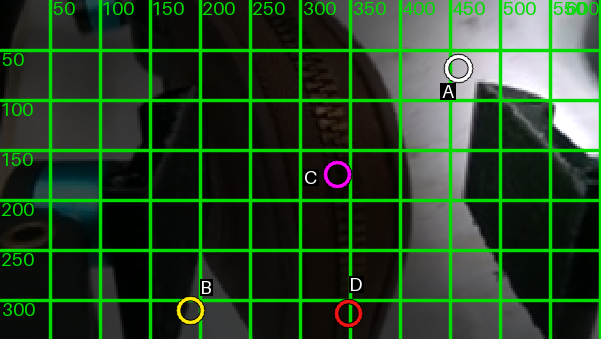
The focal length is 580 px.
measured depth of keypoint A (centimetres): 30.3
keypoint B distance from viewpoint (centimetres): 21.6
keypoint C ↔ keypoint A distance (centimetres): 22.6
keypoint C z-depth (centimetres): 9.8
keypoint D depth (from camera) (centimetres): 10.5
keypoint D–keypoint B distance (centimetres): 12.5
